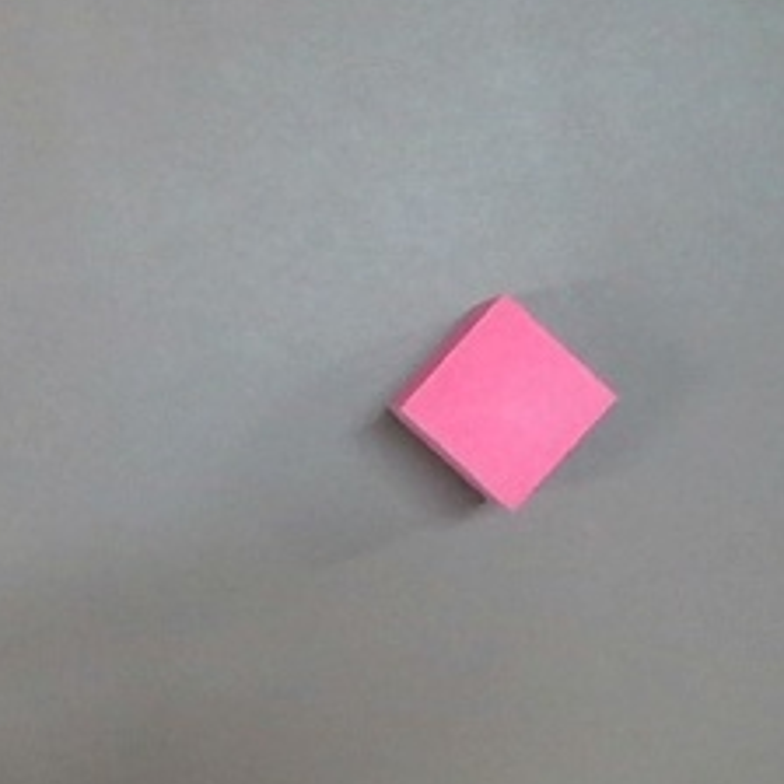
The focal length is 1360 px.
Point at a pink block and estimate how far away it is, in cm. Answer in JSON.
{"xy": [502, 400], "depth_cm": 51.1}
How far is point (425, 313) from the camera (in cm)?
56.8
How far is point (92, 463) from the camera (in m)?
0.579
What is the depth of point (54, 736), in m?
0.591
